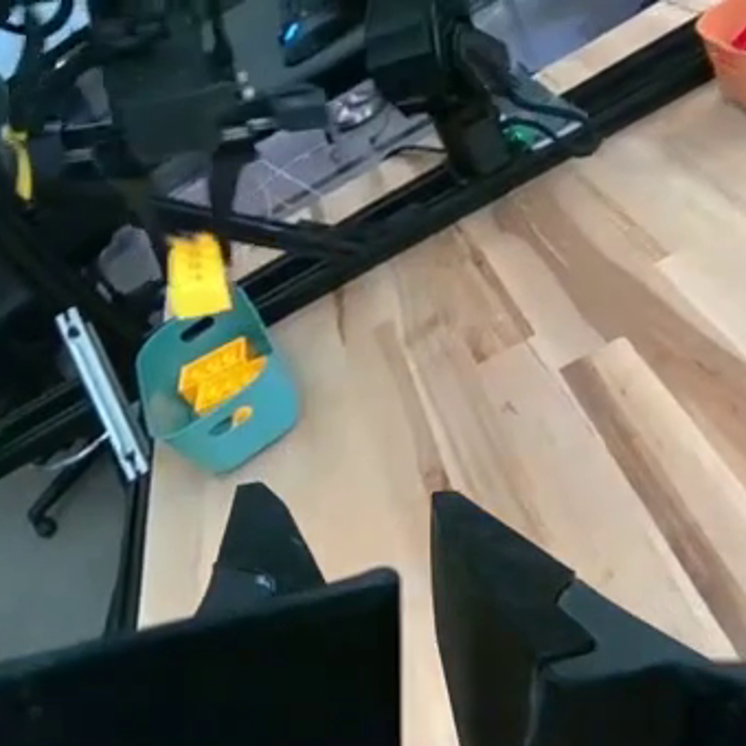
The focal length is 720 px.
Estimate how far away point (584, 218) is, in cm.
53.1
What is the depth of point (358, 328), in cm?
57.5
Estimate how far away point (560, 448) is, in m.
0.399
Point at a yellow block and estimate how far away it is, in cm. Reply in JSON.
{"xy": [196, 277], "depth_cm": 44.0}
